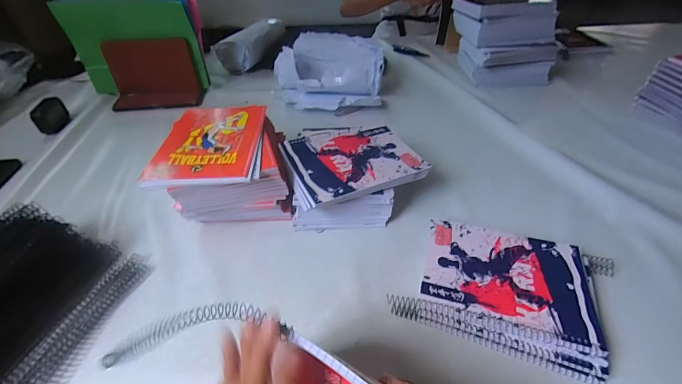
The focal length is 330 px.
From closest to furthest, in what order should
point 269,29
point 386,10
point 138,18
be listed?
point 138,18, point 269,29, point 386,10

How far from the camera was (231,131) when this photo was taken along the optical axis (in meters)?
0.528

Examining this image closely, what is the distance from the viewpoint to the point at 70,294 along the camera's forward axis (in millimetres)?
426

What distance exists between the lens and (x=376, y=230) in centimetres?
51.5

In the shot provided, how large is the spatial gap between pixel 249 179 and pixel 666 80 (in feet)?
3.006

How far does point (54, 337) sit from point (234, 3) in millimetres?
1955

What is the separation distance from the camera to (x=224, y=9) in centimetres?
193.0

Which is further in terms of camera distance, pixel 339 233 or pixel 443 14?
pixel 443 14

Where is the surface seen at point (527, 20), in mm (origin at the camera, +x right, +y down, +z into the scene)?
(451, -416, 799)

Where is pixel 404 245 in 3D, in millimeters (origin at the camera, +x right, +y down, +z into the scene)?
(91, 77, 474)

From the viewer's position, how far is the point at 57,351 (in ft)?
1.240

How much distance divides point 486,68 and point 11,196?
3.359ft

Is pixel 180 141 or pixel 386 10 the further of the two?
pixel 386 10

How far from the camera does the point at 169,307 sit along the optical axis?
42.1cm

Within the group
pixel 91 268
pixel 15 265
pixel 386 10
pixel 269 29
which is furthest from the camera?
pixel 386 10

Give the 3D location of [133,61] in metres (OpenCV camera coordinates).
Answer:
(-0.509, -0.320, 0.808)

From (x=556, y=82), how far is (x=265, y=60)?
0.836 meters

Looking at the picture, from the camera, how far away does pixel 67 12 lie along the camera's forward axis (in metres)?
0.717

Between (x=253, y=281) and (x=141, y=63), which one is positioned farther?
(x=141, y=63)

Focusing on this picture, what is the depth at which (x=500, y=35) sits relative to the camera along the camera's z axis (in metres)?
0.797

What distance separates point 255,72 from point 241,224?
0.626 metres

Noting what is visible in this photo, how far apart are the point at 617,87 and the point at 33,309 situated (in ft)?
5.040

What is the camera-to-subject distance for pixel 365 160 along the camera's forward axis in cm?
52.2
